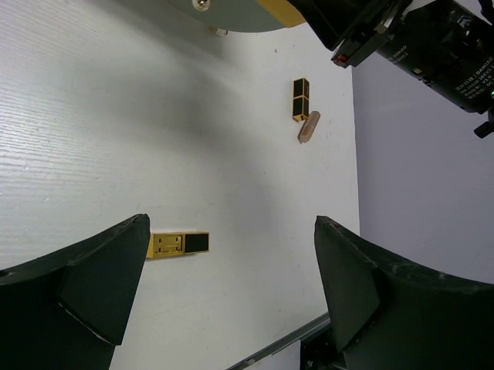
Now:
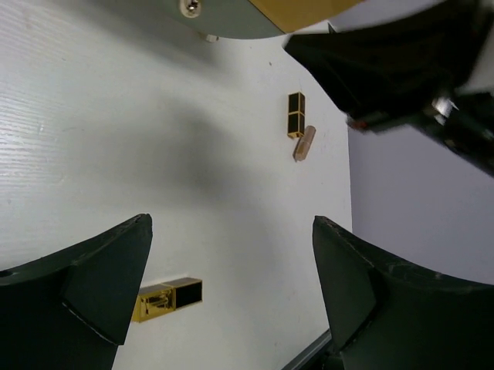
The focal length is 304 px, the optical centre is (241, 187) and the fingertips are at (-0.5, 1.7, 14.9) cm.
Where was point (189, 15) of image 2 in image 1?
[199, 8]
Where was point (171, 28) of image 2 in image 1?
[185, 23]
